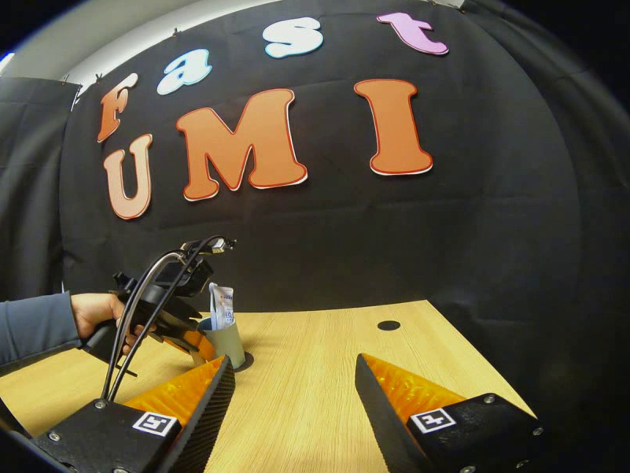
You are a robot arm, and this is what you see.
How much distance separates the camera from pixel (458, 137), in centimetres? Tell me briefly.

The image puts pixel (458, 137) at a depth of 51.3 centimeters.

How far does pixel (137, 168) lie from the point of view of this shot, in centimetres? Use a full sentence.

Relative to the camera, pixel (137, 168) sits at a depth of 66.6 centimeters.

What's the distance to pixel (118, 166) from the camera position, in centimetres? Tell me briefly.

The z-distance from the camera to pixel (118, 166) is 68.0 centimeters.

Farther one, pixel (305, 414) or pixel (248, 323)? Use a full sentence.

Seen from the camera, of pixel (305, 414) and pixel (248, 323) the further one is pixel (248, 323).

How far does the camera sit from pixel (436, 362), in centimetres? Use a full sentence.

Seen from the camera, pixel (436, 362) lies at a depth of 33.3 centimeters.

the depth at pixel (159, 132), in centimetres? Tell me briefly.

The distance between the lens and pixel (159, 132) is 63.7 centimeters.

